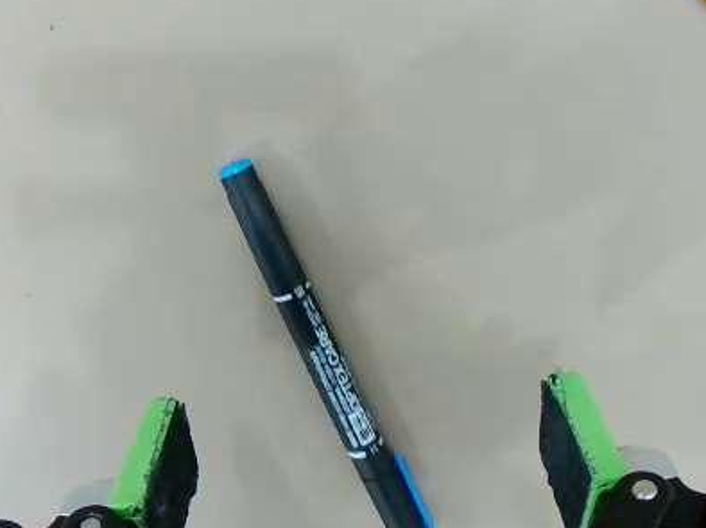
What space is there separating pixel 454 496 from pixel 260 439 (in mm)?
64

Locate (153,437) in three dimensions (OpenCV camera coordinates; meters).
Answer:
(-0.040, 0.035, 0.124)

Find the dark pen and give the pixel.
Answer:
[312,346]

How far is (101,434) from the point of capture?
18.6cm

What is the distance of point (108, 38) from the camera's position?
0.494ft

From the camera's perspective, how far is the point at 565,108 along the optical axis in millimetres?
160

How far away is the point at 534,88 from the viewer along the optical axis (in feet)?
0.518

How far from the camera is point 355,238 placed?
169mm

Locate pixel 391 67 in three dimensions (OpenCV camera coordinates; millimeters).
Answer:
(10, -49, 155)

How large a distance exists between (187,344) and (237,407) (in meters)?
0.024

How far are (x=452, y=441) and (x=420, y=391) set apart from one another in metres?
0.021

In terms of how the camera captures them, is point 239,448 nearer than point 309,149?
No

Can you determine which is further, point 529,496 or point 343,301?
point 529,496

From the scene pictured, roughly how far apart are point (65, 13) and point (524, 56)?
11.9cm

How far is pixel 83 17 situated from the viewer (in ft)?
0.487

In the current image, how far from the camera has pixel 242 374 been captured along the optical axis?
0.590ft

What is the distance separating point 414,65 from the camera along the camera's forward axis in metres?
0.155
